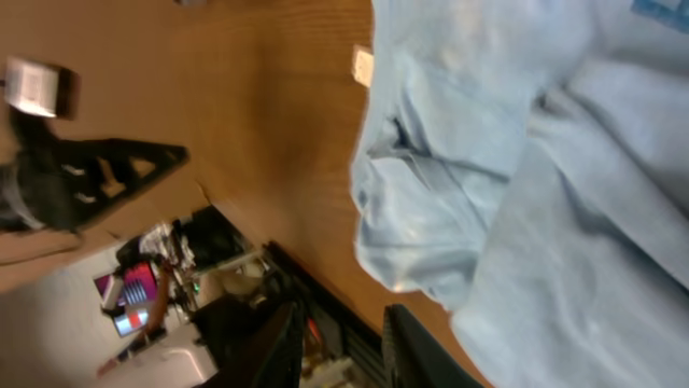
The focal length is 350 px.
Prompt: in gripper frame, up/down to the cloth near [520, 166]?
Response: Go 5 mm up.

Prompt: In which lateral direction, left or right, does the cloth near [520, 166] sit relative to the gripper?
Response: From what I can see, right.

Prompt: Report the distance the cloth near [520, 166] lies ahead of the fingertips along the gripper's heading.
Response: About 109 mm.

